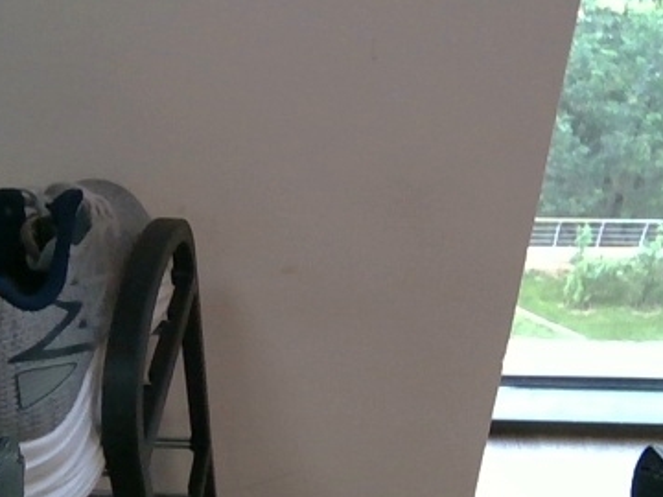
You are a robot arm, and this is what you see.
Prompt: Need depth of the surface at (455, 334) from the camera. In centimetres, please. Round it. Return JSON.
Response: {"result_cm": 54}

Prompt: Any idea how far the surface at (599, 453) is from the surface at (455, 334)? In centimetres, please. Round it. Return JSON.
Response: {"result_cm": 56}

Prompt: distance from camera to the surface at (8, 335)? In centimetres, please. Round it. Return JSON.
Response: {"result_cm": 25}

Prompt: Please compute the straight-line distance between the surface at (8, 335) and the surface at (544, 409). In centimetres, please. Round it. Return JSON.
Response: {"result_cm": 92}

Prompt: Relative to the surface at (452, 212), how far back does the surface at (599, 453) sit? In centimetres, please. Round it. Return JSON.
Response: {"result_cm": 49}

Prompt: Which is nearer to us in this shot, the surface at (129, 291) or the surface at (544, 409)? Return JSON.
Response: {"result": "surface at (129, 291)"}

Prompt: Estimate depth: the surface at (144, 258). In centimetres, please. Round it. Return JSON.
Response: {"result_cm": 32}

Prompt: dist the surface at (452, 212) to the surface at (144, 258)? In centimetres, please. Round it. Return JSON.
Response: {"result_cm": 24}

